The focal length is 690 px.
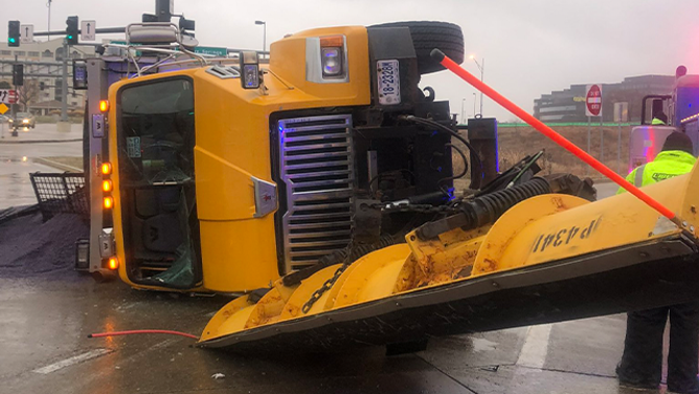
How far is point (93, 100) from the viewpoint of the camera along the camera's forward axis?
555cm

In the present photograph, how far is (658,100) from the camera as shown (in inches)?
434

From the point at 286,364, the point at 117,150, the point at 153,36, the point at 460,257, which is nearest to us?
the point at 460,257

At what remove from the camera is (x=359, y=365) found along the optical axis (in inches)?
169

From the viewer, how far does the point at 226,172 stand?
4.69 metres

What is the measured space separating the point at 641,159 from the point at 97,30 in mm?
18829

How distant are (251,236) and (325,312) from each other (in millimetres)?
1557

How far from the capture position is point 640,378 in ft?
13.4

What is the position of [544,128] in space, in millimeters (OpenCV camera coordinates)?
(668, -235, 2354)

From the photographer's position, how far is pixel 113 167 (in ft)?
17.4

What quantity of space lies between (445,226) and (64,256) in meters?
5.43

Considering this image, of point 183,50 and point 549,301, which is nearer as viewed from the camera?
point 549,301

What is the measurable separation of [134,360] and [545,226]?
9.28ft

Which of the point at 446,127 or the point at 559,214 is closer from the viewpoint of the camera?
the point at 559,214

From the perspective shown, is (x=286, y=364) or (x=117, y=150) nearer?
(x=286, y=364)

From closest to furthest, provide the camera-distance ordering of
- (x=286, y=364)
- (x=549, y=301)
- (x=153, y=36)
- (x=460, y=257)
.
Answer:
(x=549, y=301)
(x=460, y=257)
(x=286, y=364)
(x=153, y=36)

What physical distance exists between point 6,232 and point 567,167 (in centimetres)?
1867

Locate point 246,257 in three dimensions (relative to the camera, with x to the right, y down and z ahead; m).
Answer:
(-0.71, 0.41, 4.74)

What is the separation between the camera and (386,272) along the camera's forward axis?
340cm

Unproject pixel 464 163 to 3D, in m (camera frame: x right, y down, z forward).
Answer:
(0.83, -0.24, 4.99)

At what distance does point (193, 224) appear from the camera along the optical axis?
16.4ft

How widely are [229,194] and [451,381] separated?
1.91 meters

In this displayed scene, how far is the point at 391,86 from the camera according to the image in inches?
182
